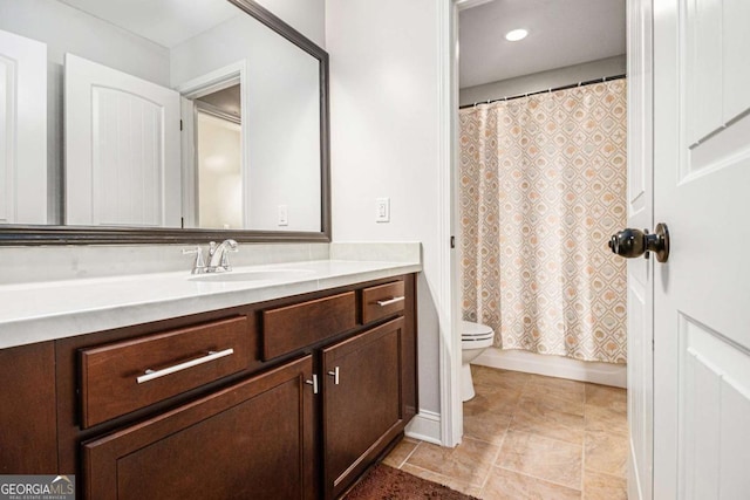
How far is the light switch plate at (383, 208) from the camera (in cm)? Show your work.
Edge pixels: (382, 198), (382, 222)
Actual span: about 12.5 cm
Span in the image = 222 - 198 = 24 px
Focal length: about 370 px
Depth = focal length * actual span / span in the image = 370 * 12.5 / 24 = 192.7 cm
